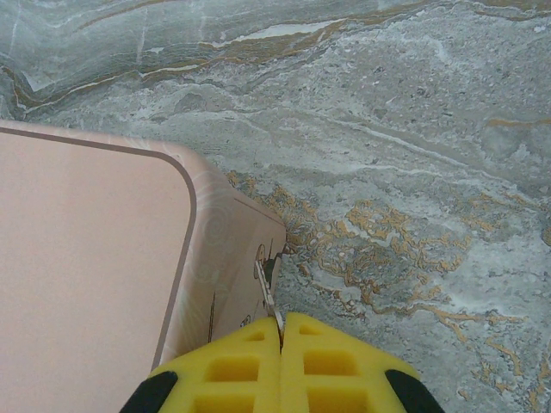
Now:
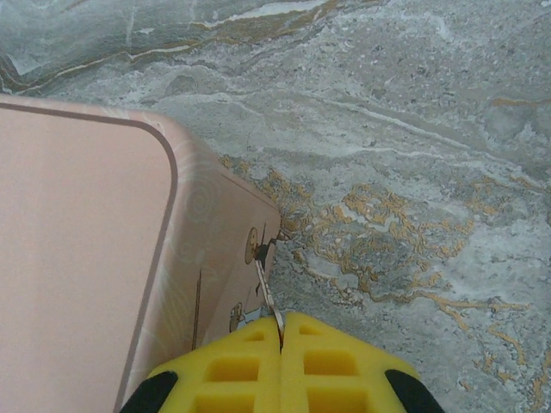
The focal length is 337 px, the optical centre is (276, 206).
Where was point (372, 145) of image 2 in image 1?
[374, 163]
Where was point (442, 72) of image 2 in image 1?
[440, 93]
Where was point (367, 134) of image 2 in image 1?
[369, 152]
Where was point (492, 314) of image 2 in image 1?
[489, 326]
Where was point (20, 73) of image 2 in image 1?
[34, 90]
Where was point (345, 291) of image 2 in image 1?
[348, 303]
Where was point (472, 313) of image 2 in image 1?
[470, 325]
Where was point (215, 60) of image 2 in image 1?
[223, 79]
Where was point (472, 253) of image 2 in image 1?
[470, 267]
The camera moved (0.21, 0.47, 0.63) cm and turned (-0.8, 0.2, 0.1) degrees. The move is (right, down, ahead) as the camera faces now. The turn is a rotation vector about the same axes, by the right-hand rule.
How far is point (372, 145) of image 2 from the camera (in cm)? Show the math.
Same point in image 1: (374, 163)
Lens distortion: small
With the camera's turn undone = (374, 163) rotated by (0.8, -0.2, -0.1) degrees = (373, 158)
Parallax in y = 158 - 145 = 13 px
Pixels from centre = 158 - 206 = -48 px
Depth = (focal length * move down - pixels from centre * move ahead) / parallax = (337 * 0.47 - (-48) * 0.63) / 13 = (158.39 - (-30.24)) / 13 = 188.63 / 13 = 14.5 cm
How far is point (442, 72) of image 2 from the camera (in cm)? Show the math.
Same point in image 1: (440, 93)
Lens distortion: small
With the camera's turn undone = (440, 93) rotated by (0.8, -0.2, -0.1) degrees = (439, 88)
Parallax in y = 88 - 72 = 16 px
Pixels from centre = 88 - 206 = -118 px
Depth = (focal length * move down - pixels from centre * move ahead) / parallax = (337 * 0.47 - (-118) * 0.63) / 16 = (158.39 - (-74.34)) / 16 = 232.73 / 16 = 14.5 cm
